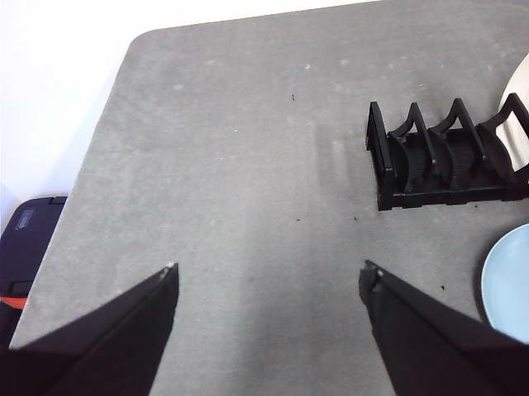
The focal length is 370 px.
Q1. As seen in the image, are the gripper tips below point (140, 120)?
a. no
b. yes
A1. b.

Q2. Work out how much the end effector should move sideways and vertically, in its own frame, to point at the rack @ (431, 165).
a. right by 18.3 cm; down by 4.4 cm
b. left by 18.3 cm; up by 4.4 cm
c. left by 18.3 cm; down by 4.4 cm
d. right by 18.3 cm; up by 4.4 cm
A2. a.

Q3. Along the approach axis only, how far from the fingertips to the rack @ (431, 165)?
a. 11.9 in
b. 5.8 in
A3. a.

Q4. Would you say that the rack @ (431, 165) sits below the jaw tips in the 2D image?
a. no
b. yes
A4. a.

